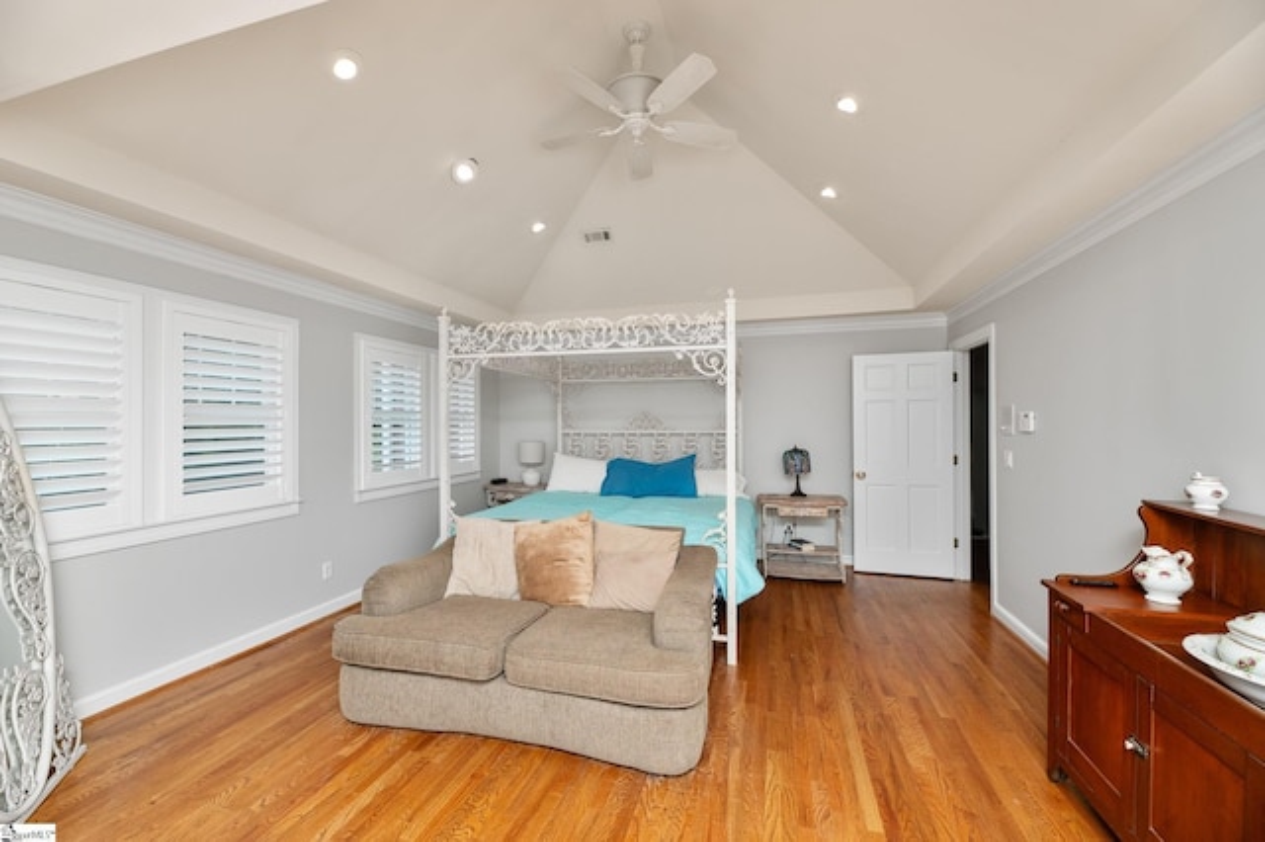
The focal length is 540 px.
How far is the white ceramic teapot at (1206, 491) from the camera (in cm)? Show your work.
Endpoints: (1184, 491), (1228, 491)
Physical span ≈ 15.3 cm
Span in pixels = 1228 - 1184 = 44 px
Distance = focal length · physical span / span in pixels = 540 · 15.3 / 44 = 187.8 cm
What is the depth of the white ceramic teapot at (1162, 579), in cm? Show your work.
Endpoints: (1132, 574), (1193, 575)
Physical span ≈ 21.1 cm
Span in pixels = √((1193 - 1132)² + (575 - 574)²) = 61 px
Distance = focal length · physical span / span in pixels = 540 · 21.1 / 61 = 186.8 cm
